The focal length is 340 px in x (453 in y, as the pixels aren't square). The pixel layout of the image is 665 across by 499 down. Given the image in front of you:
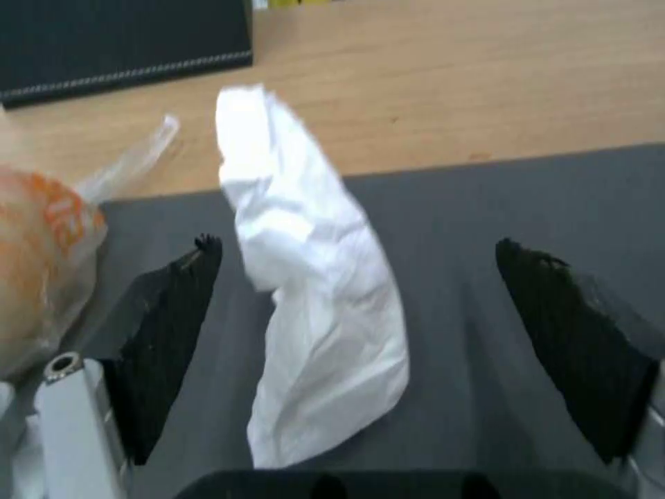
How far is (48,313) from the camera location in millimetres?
123

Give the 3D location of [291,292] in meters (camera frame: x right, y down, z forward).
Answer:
(-0.012, 0.009, 0.096)

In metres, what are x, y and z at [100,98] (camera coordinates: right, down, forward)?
(-0.177, -0.085, 0.251)

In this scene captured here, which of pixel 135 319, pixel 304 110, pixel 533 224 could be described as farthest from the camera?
pixel 304 110

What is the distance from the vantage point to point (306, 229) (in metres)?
0.084

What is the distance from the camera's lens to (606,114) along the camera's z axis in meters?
0.229

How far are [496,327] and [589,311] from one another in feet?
0.169

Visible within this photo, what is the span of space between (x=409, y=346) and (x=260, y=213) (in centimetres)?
7.3

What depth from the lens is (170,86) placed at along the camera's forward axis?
25.3cm

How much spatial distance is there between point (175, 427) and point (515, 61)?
30.4 cm

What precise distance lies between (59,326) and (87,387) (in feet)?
0.291

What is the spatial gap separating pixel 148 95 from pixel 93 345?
0.720 ft

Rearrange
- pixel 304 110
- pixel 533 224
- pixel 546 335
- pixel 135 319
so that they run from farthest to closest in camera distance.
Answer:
pixel 304 110 > pixel 533 224 > pixel 546 335 > pixel 135 319

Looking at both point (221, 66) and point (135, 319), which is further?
point (221, 66)

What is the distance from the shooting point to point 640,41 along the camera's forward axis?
0.296 meters

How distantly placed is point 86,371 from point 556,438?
13.5 centimetres

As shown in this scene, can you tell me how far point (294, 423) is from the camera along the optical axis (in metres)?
0.097

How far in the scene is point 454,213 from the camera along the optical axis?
0.171 meters

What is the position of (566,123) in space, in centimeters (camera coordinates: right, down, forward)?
(15.5, -6.3, 22.3)

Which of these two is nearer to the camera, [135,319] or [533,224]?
[135,319]

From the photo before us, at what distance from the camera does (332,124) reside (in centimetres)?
21.9

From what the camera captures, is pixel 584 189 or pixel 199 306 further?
pixel 584 189

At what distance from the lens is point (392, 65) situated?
26.7 cm
